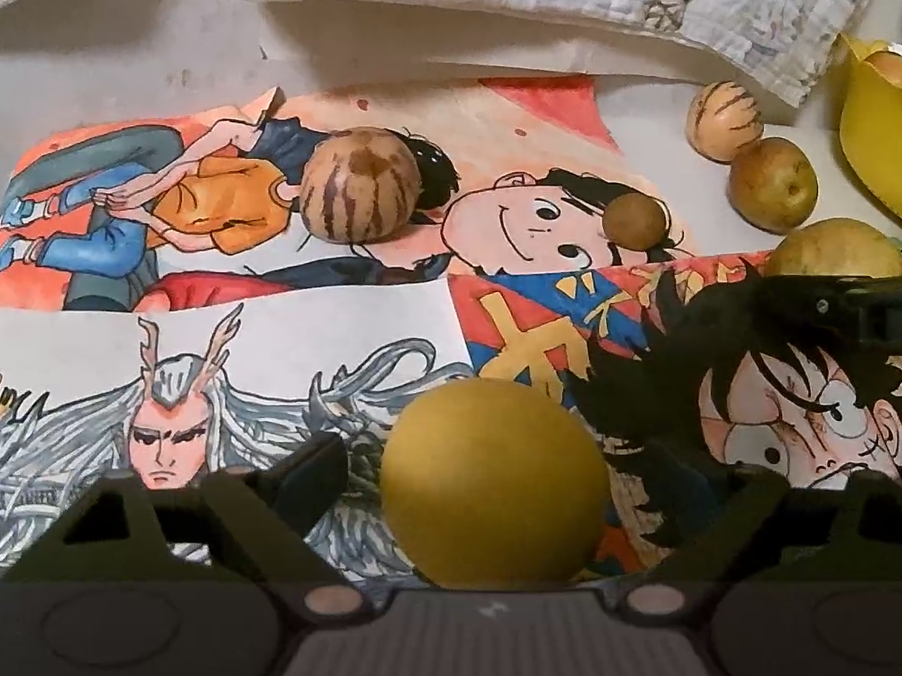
* **closest to lens, the striped brown fruit seen at column 360, row 187 or the small brown fruit seen at column 635, row 221:** The striped brown fruit.
* **nearest to cam (the cartoon posters|the pale pear):** The cartoon posters.
* **the round yellow fruit seen at column 494, row 487–the striped brown fruit seen at column 360, row 187 distance:** 14.0 centimeters.
* **required jaw opening for the striped brown fruit seen at column 360, row 187:** 5.0 centimeters.
